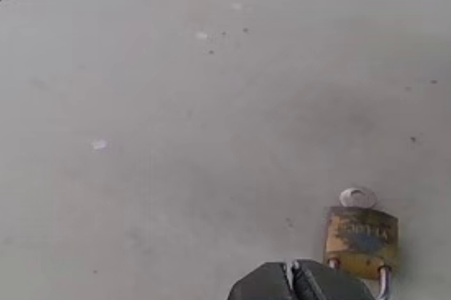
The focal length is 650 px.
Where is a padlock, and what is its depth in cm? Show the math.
Position in the image: (363, 235)
Edges: (326, 250), (399, 258)
Size in the image = √((399 − 326)² + (258 − 250)²) = 73 px
Physical size ≈ 2.4 cm
Distance from the camera = focal length × physical size / size in the image = 650 × 2.4 / 73 = 21.4 cm
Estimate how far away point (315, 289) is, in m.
0.079
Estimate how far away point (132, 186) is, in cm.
23.2
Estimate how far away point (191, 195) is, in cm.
23.1
